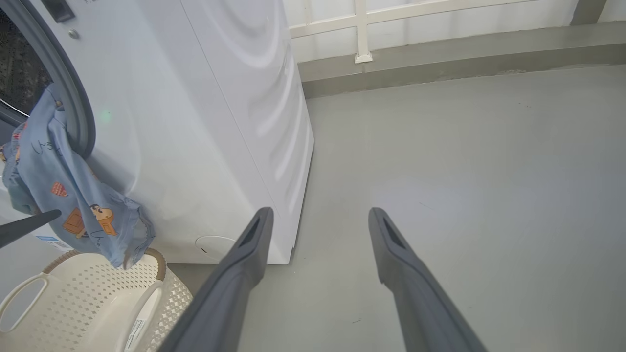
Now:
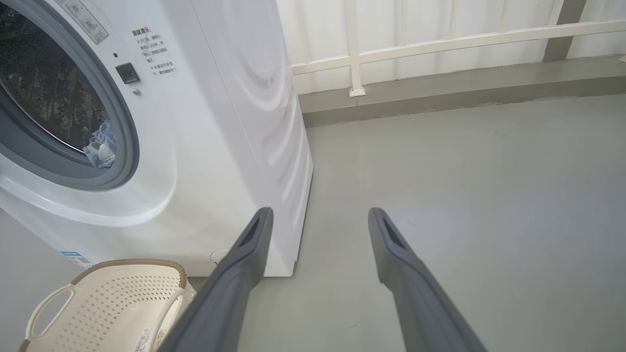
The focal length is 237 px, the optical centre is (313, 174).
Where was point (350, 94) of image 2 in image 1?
[355, 60]
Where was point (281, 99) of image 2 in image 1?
[274, 55]
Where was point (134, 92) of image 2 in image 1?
[70, 34]
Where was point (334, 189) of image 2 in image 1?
[336, 166]
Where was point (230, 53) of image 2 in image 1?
out of view
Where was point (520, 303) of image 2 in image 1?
[552, 299]
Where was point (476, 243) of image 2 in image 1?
[499, 228]
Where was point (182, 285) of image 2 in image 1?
[160, 277]
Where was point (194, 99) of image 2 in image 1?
[144, 37]
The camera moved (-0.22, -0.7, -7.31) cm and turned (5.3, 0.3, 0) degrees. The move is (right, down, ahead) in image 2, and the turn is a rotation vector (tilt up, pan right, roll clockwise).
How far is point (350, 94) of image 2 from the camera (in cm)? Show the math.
Same point in image 1: (355, 60)
Lens distortion: small
Without the rotation = (355, 60) rotated by (-5.3, -0.3, 0) degrees = (352, 86)
Shift in y = 86 - 94 = -8 px, too small to triangulate
Depth ≈ 98.5 cm
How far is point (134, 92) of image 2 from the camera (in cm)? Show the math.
Same point in image 1: (70, 34)
Lens distortion: too large to triangulate
Depth ≈ 28.4 cm
